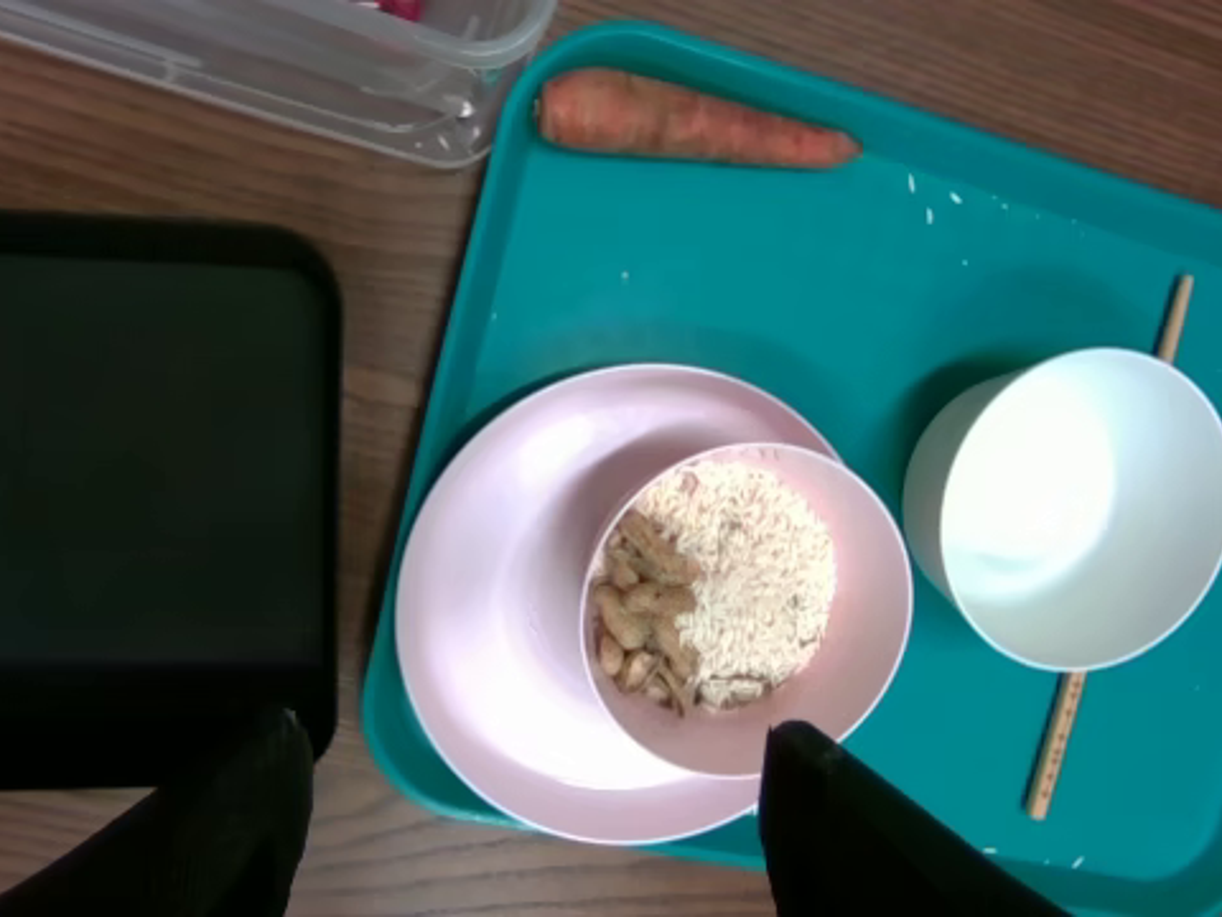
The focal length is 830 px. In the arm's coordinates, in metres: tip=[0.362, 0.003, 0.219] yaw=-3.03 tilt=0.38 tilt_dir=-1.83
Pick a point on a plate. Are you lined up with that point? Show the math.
Plate: pixel (528, 492)
Going straight down, the gripper lands at: (454, 496)
Gap right in the image ~ 0.028 m
Gap up in the image ~ 0.000 m
Image right, in the arm's axes = (cos(yaw), sin(yaw)) = (cos(-3.03), sin(-3.03)) = (-0.994, -0.111)
Image up, in the arm's axes = (-sin(yaw), cos(yaw)) = (0.111, -0.994)
Move = gap right * image right + gap up * image up = 0.028 * (-0.994, -0.111) + 0.000 * (0.111, -0.994) = (-0.028, -0.003) m
Target = tip + move = (0.362, 0.003) + (-0.028, -0.003) = (0.334, 0.000) m
Length of the move = sqrt((-0.028)**2 + (-0.003)**2) = 0.028 m
Lined up (within 0.02 m)? 0.028 >= 0.02, so no
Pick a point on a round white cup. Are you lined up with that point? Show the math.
Round white cup: pixel (1073, 475)
Going straight down, the gripper lands at: (454, 496)
Gap right in the image ~ 0.255 m
Gap up in the image ~ 0.006 m
Image right, in the arm's axes = (cos(yaw), sin(yaw)) = (cos(-3.03), sin(-3.03)) = (-0.994, -0.111)
Image up, in the arm's axes = (-sin(yaw), cos(yaw)) = (0.111, -0.994)
Move = gap right * image right + gap up * image up = 0.255 * (-0.994, -0.111) + 0.006 * (0.111, -0.994) = (-0.253, -0.034) m
Target = tip + move = (0.362, 0.003) + (-0.253, -0.034) = (0.109, -0.031) m
Length of the move = sqrt((-0.253)**2 + (-0.034)**2) = 0.255 m
Lined up (within 0.02 m)? 0.255 >= 0.02, so no
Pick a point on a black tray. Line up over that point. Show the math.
Black tray: pixel (31, 390)
Going straight down, the gripper lands at: (454, 496)
Gap right in the image ~ -0.148 m
Gap up in the image ~ 0.037 m
Image right, in the arm's axes = (cos(yaw), sin(yaw)) = (cos(-3.03), sin(-3.03)) = (-0.994, -0.111)
Image up, in the arm's axes = (-sin(yaw), cos(yaw)) = (0.111, -0.994)
Move = gap right * image right + gap up * image up = -0.148 * (-0.994, -0.111) + 0.037 * (0.111, -0.994) = (0.151, -0.020) m
Target = tip + move = (0.362, 0.003) + (0.151, -0.020) = (0.513, -0.017) m
Length of the move = sqrt(0.151**2 + (-0.020)**2) = 0.152 m
Lined up before the move (within 0.02 m)? 0.152 >= 0.02, so no
